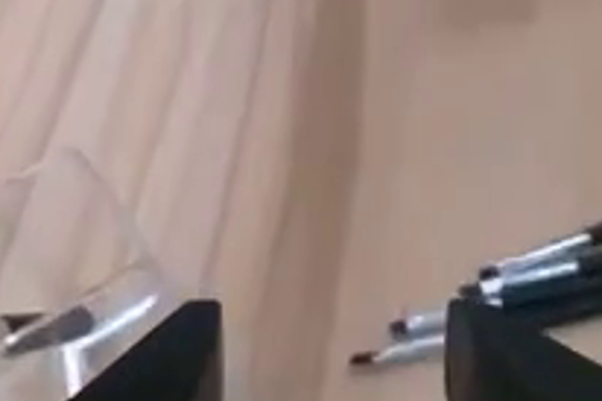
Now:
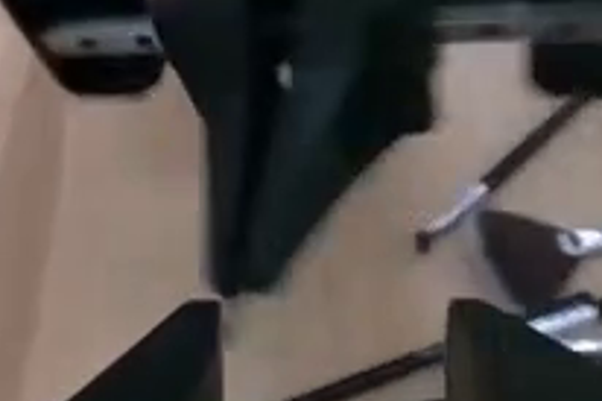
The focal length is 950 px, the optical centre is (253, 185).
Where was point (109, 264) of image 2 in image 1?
[416, 118]
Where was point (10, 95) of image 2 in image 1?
out of view
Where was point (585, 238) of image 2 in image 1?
out of view
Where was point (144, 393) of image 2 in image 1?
on the gripper
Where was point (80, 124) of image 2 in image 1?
out of view
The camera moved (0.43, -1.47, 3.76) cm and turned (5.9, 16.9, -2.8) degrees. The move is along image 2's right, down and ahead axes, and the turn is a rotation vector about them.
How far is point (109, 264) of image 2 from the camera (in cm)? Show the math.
Match in image 1: (416, 118)
Lens distortion: small
Corrected for the turn = (416, 118) rotated by (-5.9, -16.9, 2.8) degrees = (134, 218)
Disparity in y = 218 - 264 = -46 px
Pixels from centre = 218 - 185 = 33 px
Depth = (focal length * move down - pixels from centre * move ahead) / disparity = (950 * (-1.47) - 33 * 3.76) / (-46) = (-1396.5 - 124.08) / (-46) = -1520.58 / (-46) = 33.1 cm
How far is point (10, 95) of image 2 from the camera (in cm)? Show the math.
Match in image 1: out of view, so can't triangulate
Estimated depth ~ 39.2 cm
